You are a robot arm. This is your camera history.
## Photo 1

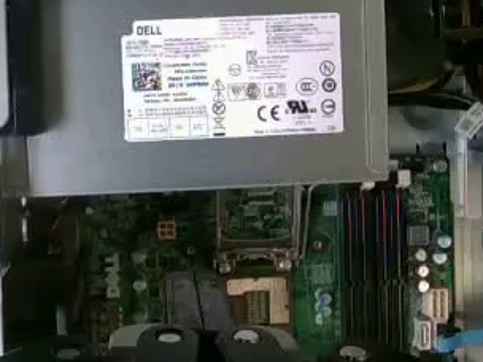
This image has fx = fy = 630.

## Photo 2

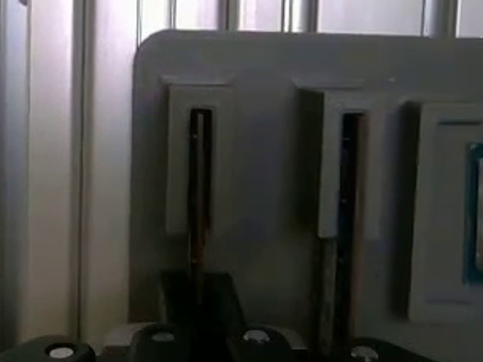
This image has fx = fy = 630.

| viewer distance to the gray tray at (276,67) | 16.6 cm |
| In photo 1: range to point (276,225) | 38.0 cm |
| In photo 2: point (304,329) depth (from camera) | 18.0 cm |
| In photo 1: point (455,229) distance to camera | 40.7 cm |
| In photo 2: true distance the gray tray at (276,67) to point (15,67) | 7.1 cm |
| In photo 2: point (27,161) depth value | 16.8 cm |
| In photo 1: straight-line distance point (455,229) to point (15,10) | 30.4 cm |
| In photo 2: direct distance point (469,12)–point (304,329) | 9.8 cm |
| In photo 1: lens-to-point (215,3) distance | 21.7 cm |
